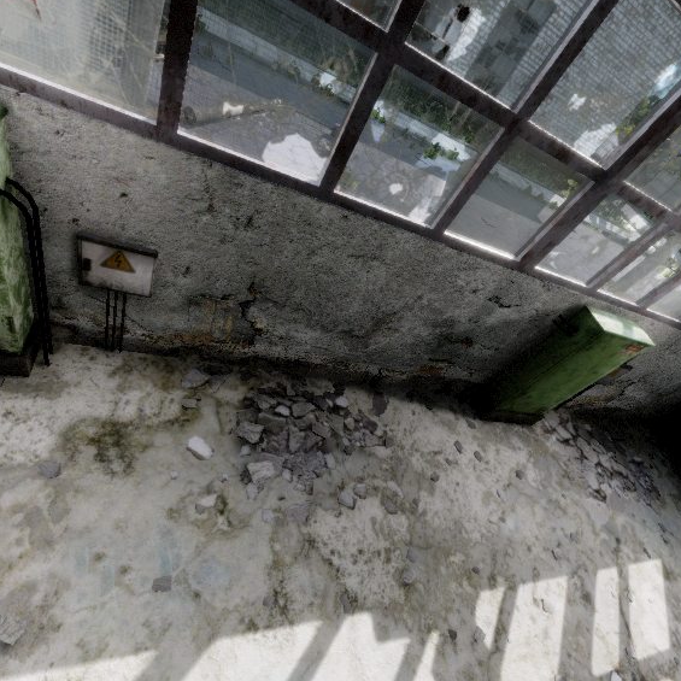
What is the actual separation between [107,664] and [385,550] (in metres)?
2.79

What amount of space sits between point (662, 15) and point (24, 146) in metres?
35.6

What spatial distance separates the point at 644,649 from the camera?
517 cm

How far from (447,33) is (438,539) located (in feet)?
133

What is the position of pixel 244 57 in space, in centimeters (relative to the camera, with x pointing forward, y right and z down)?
(1388, -335, -985)

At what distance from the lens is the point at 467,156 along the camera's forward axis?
1999 cm

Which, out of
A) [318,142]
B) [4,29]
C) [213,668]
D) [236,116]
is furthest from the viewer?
[318,142]

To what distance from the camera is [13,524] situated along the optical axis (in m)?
3.20

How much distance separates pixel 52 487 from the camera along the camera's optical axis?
3.48 m

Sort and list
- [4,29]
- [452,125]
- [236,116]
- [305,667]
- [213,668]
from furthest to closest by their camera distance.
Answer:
[452,125], [236,116], [4,29], [305,667], [213,668]

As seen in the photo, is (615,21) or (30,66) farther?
(615,21)

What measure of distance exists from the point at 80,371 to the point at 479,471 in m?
5.58

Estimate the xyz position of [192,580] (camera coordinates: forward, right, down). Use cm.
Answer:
(347, -136, 220)

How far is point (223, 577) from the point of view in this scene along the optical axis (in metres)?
3.59

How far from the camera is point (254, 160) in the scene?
10.7ft

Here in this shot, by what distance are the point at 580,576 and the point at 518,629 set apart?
1.65 m

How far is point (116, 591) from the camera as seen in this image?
3199 millimetres

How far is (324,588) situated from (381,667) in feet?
2.90

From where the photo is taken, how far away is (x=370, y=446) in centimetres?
533

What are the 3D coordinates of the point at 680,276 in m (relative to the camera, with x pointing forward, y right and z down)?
(5.46, 4.84, -0.90)

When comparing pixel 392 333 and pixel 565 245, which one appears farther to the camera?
pixel 565 245

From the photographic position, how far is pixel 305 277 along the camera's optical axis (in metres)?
4.24

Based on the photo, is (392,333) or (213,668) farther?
(392,333)
